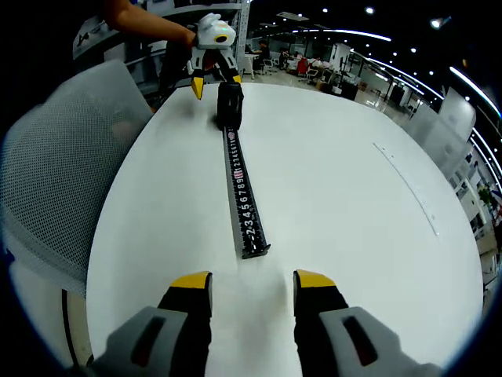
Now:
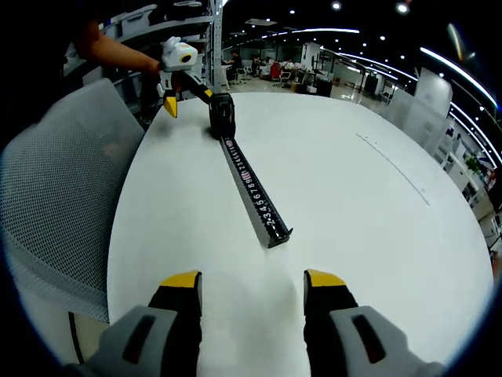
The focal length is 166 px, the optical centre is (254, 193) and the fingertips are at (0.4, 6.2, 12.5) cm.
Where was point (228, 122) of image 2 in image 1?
[234, 113]
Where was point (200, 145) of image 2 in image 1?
[203, 134]
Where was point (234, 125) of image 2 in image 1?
[240, 116]
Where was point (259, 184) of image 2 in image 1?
[249, 185]
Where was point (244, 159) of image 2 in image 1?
[241, 155]
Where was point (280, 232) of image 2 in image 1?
[258, 244]
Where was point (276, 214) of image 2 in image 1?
[259, 223]
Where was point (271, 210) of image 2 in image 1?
[254, 218]
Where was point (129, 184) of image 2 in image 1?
[125, 169]
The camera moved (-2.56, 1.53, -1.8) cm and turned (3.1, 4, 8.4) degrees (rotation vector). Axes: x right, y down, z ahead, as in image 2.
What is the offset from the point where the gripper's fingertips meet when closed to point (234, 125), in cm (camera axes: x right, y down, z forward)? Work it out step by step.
In image 1: (240, 116)
Lens distortion: small
With the camera's turn undone = (240, 116) rotated by (-3.1, -4, -8.4) degrees = (218, 130)
Disparity in x = 218 - 234 = -16 px
Pixels from centre = 218 - 254 = -36 px
Depth = (focal length × move right - pixels from centre × move ahead) / disparity = (166 × (-2.56) - (-36) × (-1.8)) / (-16) = (-424.96 - 64.8) / (-16) = -489.76 / (-16) = 30.6 cm
Right of the camera ≈ -4.0 cm
Down from the camera ≈ -13.5 cm
From the fingertips = (right, down, depth) - fingertips = (-4.0, -13.5, 30.6) - (0.4, 6.2, 12.5) = (-4.4, -19.7, 18.1) cm
Between the fingers? no
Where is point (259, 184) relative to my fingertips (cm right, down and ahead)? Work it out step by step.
In image 1: (249, 185)
Lens distortion: small
With the camera's turn undone = (249, 185) rotated by (-3.1, -4, -8.4) degrees = (237, 196)
Disparity in x = 237 - 259 = -22 px
Pixels from centre = 237 - 254 = -17 px
Depth = (focal length × move right - pixels from centre × move ahead) / disparity = (166 × (-2.56) - (-17) × (-1.8)) / (-22) = (-424.96 - 30.6) / (-22) = -455.56 / (-22) = 20.7 cm
Right of the camera = (x - centre x) × depth / focal length = (259 - 254) × 20.7 / 166 = 0.6 cm
Down from the camera = (y - centre y) × depth / focal length = (184 - 193) × 20.7 / 166 = -1.1 cm
From the fingertips = (right, down, depth) - fingertips = (0.6, -1.1, 20.7) - (0.4, 6.2, 12.5) = (0.2, -7.3, 8.2) cm
Between the fingers? no
